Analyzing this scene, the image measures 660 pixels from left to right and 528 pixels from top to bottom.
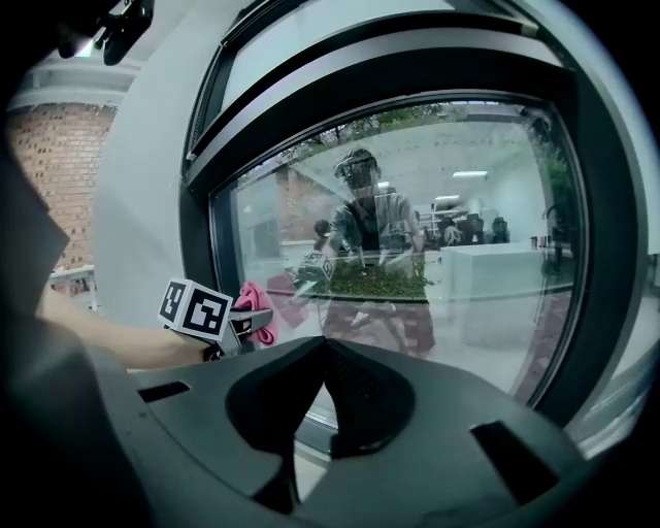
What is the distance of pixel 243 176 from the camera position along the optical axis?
369 millimetres

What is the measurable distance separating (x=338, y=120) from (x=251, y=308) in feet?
1.267

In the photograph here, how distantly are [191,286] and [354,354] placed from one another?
0.625ft

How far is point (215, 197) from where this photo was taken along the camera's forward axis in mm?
434

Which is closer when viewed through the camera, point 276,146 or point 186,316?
point 186,316

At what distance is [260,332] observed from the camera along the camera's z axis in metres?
0.272

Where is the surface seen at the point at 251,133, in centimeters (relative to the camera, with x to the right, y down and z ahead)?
(-13.8, -23.7, 22.2)

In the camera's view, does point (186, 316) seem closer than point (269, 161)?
Yes

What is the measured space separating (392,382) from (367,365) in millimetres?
16

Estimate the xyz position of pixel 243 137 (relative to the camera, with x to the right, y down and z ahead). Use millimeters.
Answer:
(-156, -236, 229)

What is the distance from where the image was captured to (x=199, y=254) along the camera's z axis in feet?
1.368

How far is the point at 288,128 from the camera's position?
0.227m

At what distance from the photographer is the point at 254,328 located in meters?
0.252

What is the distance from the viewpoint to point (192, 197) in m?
0.380

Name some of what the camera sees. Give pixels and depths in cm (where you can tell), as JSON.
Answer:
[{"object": "window glass", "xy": [434, 227]}, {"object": "pink cloth", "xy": [254, 304], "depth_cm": 28.6}]

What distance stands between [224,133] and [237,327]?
0.381m

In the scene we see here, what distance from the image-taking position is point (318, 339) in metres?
0.099

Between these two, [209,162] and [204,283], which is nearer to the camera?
[209,162]
